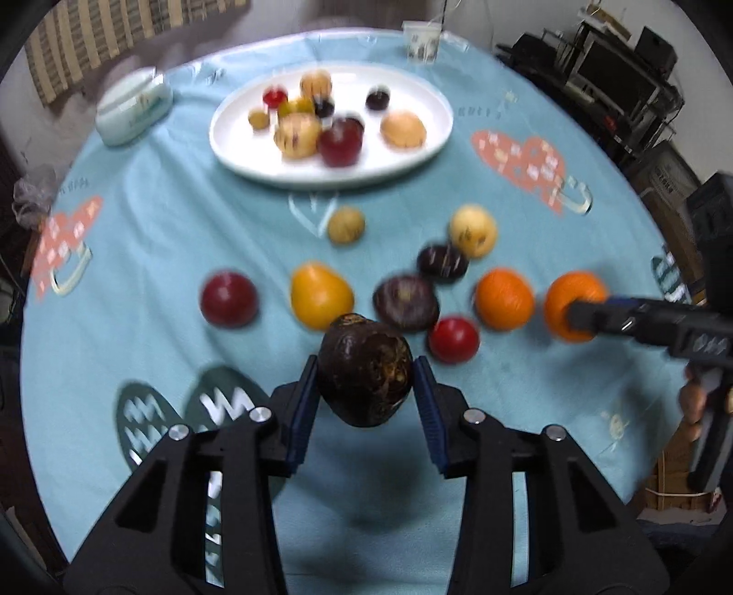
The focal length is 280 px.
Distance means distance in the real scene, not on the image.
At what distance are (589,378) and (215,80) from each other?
629 mm

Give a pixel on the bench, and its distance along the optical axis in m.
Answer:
[138,237], 0.191 m

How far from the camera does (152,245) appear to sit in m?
0.189

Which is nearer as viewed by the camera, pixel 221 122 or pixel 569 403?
pixel 569 403

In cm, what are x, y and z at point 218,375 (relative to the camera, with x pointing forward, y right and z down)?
(15.3, -9.3, 5.3)

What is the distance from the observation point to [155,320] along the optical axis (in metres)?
0.164

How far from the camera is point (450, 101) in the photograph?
31.7 cm

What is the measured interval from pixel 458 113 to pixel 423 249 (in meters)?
0.251

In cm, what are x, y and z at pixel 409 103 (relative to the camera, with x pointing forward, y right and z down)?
(28.0, 5.2, -22.4)

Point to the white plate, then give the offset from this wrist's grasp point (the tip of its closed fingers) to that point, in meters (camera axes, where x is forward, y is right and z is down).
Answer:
(238, 151), offset (0.101, -0.125, -0.172)

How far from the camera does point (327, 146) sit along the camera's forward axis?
202 mm

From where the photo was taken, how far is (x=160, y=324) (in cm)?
16.3

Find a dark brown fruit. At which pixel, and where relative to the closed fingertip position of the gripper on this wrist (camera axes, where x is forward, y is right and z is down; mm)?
[365, 372], offset (-26, 0, -4)

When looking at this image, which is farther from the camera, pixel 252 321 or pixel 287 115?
pixel 287 115

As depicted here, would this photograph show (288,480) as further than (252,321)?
No

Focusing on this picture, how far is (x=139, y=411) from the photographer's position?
0.135 metres

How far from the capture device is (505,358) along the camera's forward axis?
17.6 cm

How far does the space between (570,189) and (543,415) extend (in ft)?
0.890

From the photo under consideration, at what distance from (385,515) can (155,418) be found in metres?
0.161

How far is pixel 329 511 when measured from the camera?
0.127 m
